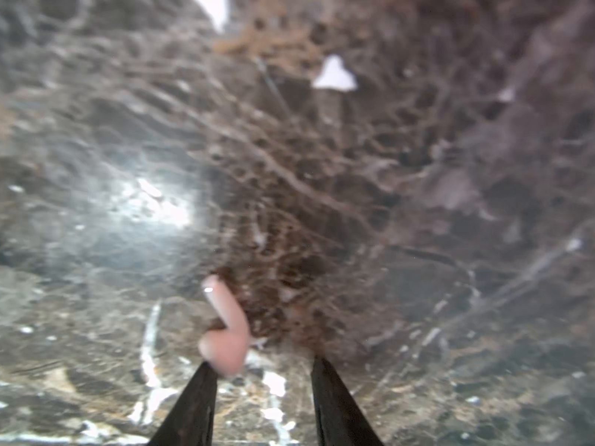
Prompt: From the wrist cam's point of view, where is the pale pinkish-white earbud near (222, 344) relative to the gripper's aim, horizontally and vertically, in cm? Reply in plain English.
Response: Just 1.3 cm to the left and 1.5 cm up.

